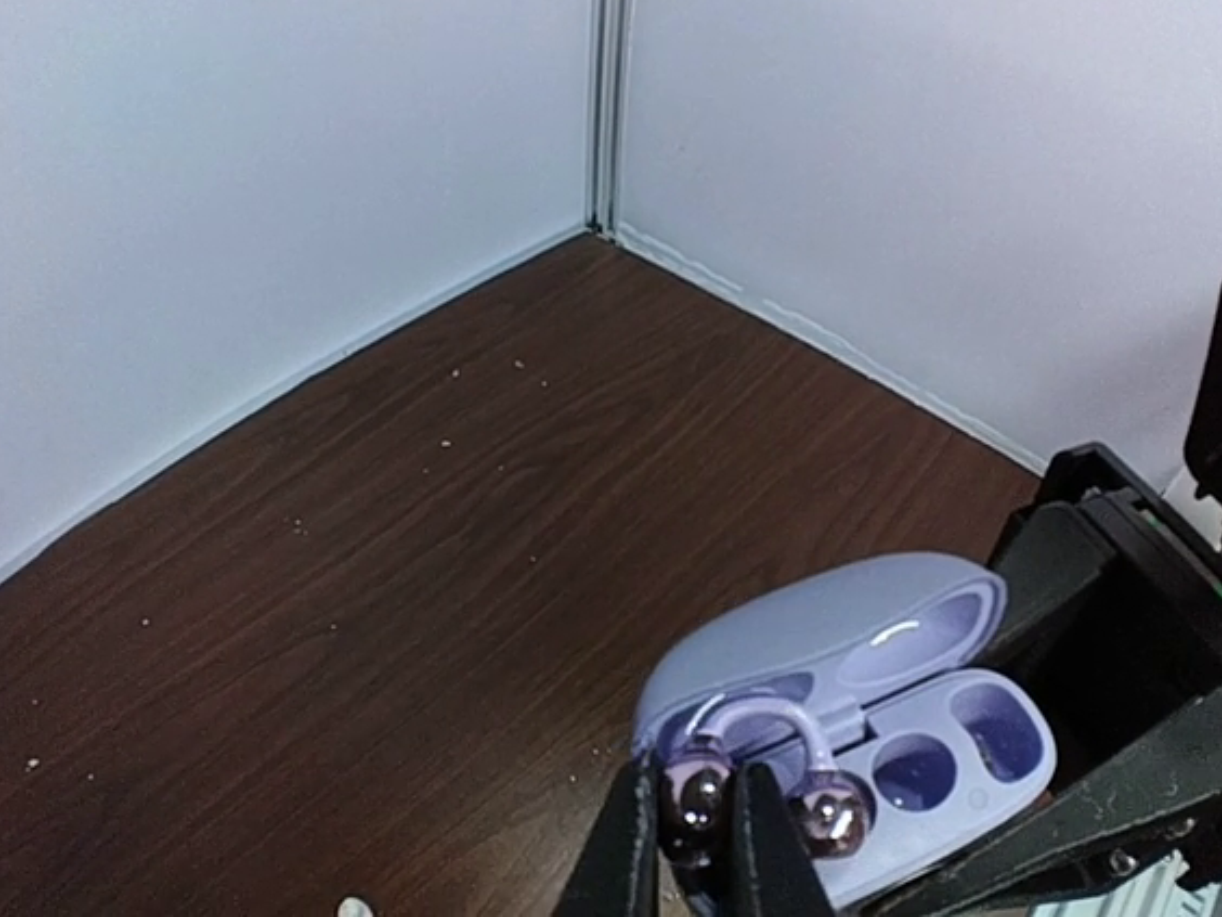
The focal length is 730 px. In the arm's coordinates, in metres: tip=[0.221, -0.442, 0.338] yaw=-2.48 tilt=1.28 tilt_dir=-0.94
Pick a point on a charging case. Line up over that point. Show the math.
Charging case: at (872, 640)
Going straight down, the gripper lands at: (693, 797)
Gap right in the image ≈ 0.025 m
Gap up in the image ≈ 0.021 m
Image right, in the arm's axes = (cos(yaw), sin(yaw)) = (cos(-2.48), sin(-2.48)) = (-0.789, -0.614)
Image up, in the arm's axes = (-sin(yaw), cos(yaw)) = (0.614, -0.789)
Move = gap right · image right + gap up · image up = 0.025 · (-0.789, -0.614) + 0.021 · (0.614, -0.789) = (-0.007, -0.032) m
Target = tip + move = (0.221, -0.442) + (-0.007, -0.032) = (0.214, -0.474) m
Distance to move = √((-0.007)² + (-0.032)²) = 0.033 m
Lined up already (within 0.02 m)? 0.033 ≥ 0.02, so no
